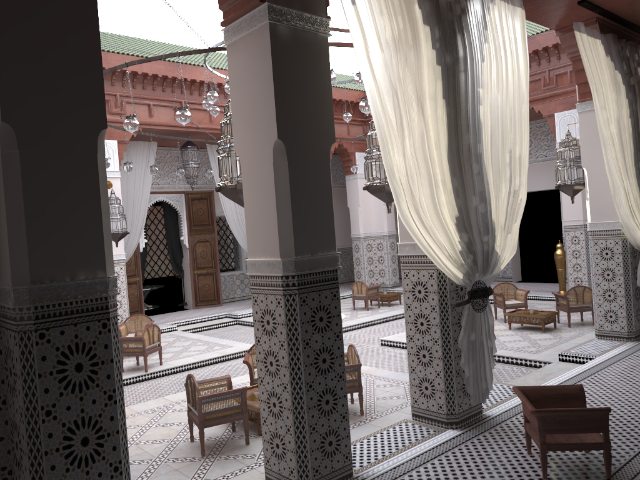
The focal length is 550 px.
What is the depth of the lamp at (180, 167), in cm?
500.3
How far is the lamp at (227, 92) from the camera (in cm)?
446.6
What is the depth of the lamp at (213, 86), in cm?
380.8
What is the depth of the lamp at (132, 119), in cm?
283.6
